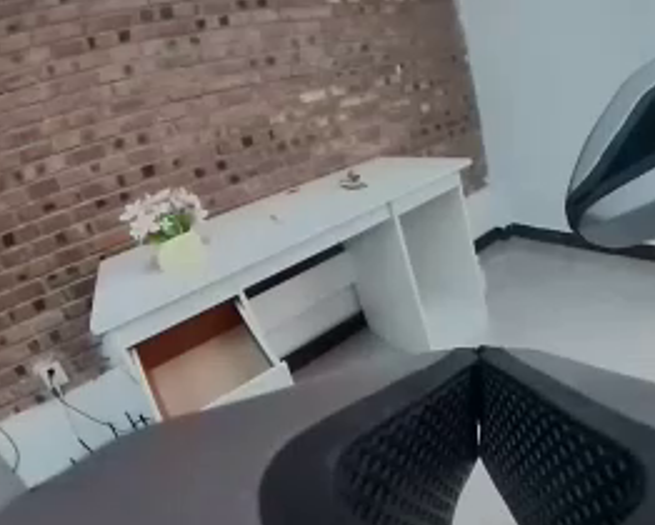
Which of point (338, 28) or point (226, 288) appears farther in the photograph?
point (338, 28)

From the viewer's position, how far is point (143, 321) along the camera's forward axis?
3.189ft

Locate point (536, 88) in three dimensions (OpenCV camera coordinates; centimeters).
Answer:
(104.1, -88.5, 160.0)

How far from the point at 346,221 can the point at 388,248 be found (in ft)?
1.054

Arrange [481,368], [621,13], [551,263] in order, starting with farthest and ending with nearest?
[551,263], [621,13], [481,368]

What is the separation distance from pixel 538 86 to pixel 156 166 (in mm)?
1788

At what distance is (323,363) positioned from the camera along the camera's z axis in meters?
1.807

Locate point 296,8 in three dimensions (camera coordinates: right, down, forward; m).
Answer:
(-0.207, -1.054, 1.453)

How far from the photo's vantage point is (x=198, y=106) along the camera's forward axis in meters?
1.433

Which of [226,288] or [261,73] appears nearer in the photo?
[226,288]

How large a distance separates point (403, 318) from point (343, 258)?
394 mm

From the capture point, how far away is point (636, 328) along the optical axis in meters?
1.188

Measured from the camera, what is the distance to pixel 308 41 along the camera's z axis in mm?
1517

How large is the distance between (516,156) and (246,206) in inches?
58.00

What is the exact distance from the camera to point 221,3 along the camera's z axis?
4.394 feet

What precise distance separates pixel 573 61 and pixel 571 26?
0.177 meters

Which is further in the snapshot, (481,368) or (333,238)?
(333,238)

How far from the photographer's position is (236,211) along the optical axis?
1559 millimetres

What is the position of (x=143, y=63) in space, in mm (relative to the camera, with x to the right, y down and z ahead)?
(-717, -663, 1311)

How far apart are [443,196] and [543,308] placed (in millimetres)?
712

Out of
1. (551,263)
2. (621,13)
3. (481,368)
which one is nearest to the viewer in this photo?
(481,368)

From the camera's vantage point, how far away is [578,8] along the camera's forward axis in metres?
1.181

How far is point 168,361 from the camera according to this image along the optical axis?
1.117 m
